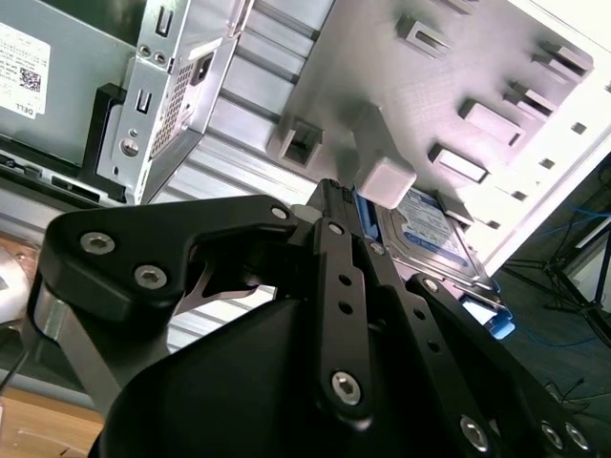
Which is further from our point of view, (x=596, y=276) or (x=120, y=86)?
(x=596, y=276)

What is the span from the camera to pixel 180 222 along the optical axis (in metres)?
0.091

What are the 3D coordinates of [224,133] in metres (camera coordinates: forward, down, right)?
(0.365, -0.091, -0.077)

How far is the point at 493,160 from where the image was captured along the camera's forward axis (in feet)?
1.183

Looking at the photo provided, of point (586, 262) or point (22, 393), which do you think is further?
point (586, 262)

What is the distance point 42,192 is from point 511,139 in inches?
14.40

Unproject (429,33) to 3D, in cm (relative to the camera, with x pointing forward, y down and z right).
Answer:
(28.5, -14.7, 9.5)

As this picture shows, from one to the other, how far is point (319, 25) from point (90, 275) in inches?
12.01

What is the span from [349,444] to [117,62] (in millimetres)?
196

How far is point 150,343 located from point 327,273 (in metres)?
0.043

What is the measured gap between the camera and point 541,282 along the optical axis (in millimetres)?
1422

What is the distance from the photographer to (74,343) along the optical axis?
73 millimetres

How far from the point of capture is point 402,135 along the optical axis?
1.159 feet

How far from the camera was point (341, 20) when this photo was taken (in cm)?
30.5

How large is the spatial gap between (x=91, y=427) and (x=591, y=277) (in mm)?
1562

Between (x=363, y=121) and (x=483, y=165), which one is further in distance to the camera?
(x=483, y=165)

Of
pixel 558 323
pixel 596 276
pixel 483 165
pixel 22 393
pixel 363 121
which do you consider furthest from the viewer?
pixel 558 323

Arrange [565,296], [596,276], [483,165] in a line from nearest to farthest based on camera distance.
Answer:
[483,165] → [565,296] → [596,276]

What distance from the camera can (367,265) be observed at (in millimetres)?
116

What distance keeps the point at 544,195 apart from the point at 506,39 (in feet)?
0.549

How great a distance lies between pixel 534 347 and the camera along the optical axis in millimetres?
1669

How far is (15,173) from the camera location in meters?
0.207

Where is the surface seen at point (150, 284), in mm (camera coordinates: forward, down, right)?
(72, 11, -29)
